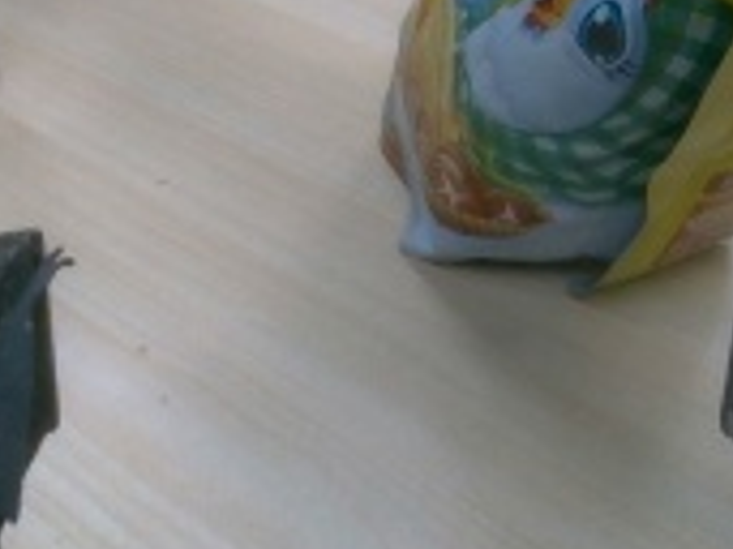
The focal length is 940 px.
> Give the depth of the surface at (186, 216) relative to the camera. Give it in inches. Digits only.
8.6
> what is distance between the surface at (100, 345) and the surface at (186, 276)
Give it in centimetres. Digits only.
2.5
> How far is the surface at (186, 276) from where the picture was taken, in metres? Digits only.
0.207
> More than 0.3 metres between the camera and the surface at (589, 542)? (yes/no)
No
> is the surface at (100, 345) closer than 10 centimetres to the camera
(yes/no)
No
